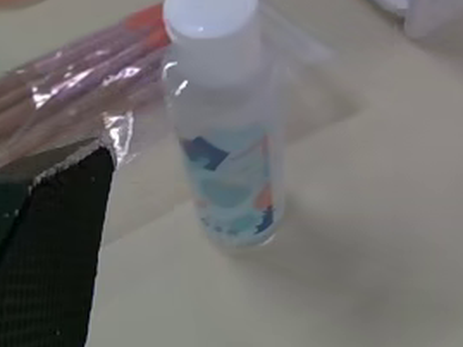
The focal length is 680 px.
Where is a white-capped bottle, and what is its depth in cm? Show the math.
Pixel: (224, 100)
Edge pixels: (171, 113), (281, 103)
Apparent size = sqrt((281 - 171)^2 + (113 - 103)^2) = 110 px
Real size ≈ 2.9 cm
Depth = focal length * real size / apparent size = 680 * 2.9 / 110 = 17.9 cm
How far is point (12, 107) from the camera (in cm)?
25.9
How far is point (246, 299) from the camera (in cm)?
21.6
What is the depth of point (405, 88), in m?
0.27
